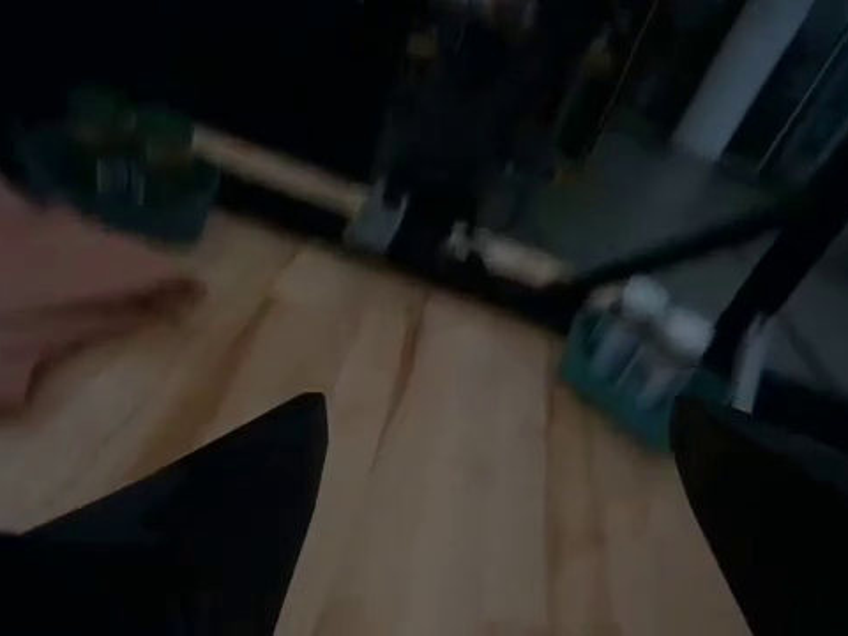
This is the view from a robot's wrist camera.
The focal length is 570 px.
Current distance from fingertips to the pink cloth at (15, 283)? A rough figure will do. Reply in plain English.
Estimated at 439 mm.
